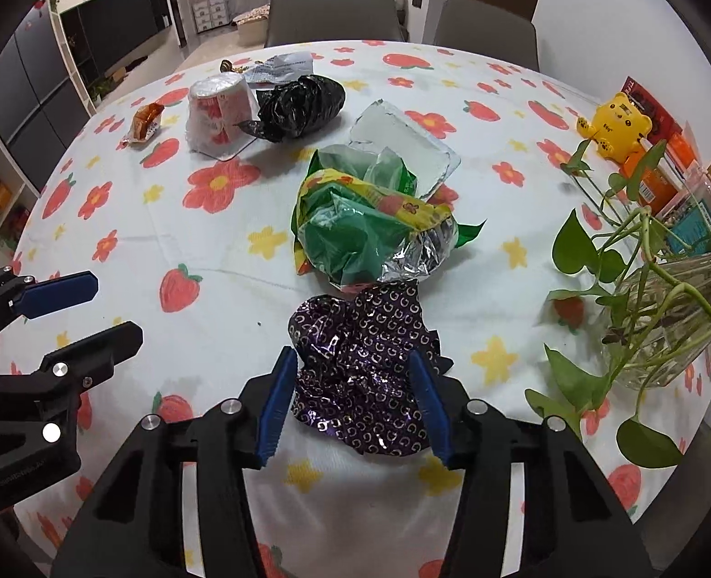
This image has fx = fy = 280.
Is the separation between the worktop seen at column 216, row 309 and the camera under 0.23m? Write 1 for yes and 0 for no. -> 1
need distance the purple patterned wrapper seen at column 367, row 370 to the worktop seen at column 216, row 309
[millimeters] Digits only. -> 104
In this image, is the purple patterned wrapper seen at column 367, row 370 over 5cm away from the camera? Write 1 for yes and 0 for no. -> 1
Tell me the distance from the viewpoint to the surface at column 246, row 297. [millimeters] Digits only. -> 162
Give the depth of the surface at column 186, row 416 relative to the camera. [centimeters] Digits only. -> 12.9
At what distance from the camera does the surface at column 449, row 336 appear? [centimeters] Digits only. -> 15.7
